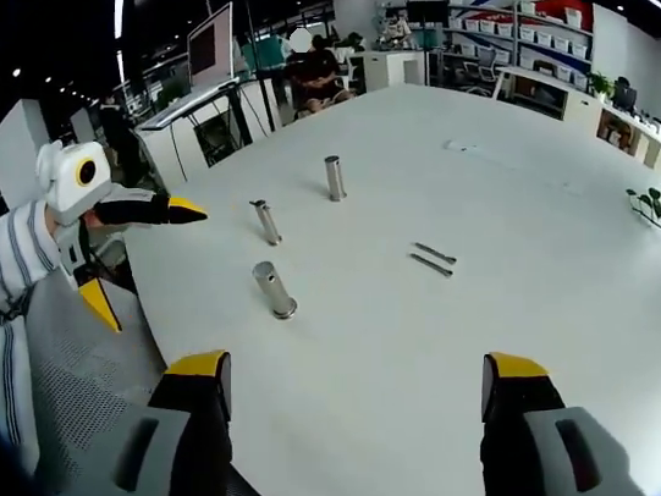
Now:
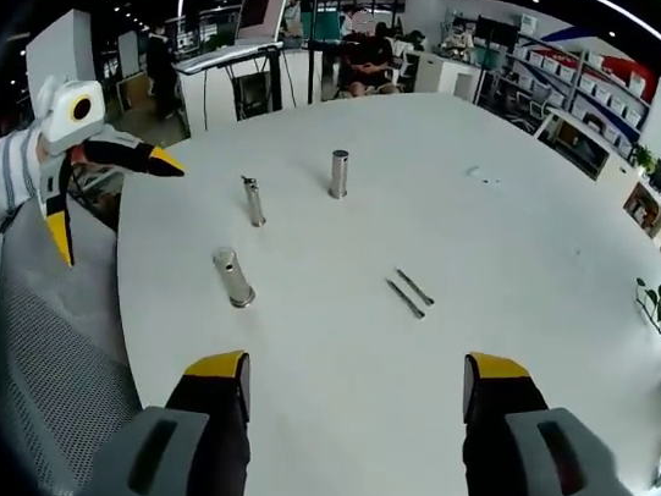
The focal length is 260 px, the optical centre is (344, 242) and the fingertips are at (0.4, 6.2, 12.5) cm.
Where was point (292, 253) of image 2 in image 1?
[317, 257]
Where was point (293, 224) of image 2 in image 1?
[308, 233]
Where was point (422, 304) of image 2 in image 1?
[446, 264]
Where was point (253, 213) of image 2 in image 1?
[269, 233]
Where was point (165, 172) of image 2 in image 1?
[186, 219]
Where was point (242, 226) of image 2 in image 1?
[261, 249]
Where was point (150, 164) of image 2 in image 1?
[170, 213]
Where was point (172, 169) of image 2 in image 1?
[193, 213]
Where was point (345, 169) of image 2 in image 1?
[339, 172]
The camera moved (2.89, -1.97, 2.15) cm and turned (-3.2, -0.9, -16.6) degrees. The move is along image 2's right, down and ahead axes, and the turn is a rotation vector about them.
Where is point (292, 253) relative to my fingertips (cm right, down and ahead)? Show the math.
Same point in image 1: (317, 257)
Lens distortion: small
Corrected for the turn = (317, 257) rotated by (3.2, 0.9, 16.6) degrees = (320, 235)
Parallax in x = 320 − 292 = 28 px
Pixels from centre = 320 − 344 = -24 px
Depth = (focal length × move right − pixels from centre × move ahead) / parallax = (260 × 2.89 − (-24) × 2.15) / 28 = (751.4 − (-51.6)) / 28 = 803 / 28 = 28.7 cm
Right of the camera = (x − centre x) × depth / focal length = (292 − 344) × 28.7 / 260 = -5.7 cm
Down from the camera = (y − centre y) × depth / focal length = (253 − 242) × 28.7 / 260 = 1.2 cm
Offset = (right, down, depth) − fingertips = (-5.7, 1.2, 28.7) − (0.4, 6.2, 12.5) = (-6.1, -5.0, 16.2) cm
If I closed now, would that point be between the fingertips? no
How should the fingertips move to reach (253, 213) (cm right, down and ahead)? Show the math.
Same point in image 1: (269, 233)
Lens distortion: too large to triangulate
Estimated depth ≈ 28.8 cm
Right of the camera ≈ -10.6 cm
Down from the camera ≈ -3.5 cm
Offset = (right, down, depth) − fingertips = (-10.6, -3.5, 28.8) − (0.4, 6.2, 12.5) = (-11.0, -9.7, 16.3) cm
If I closed now, would that point be between the fingertips? no
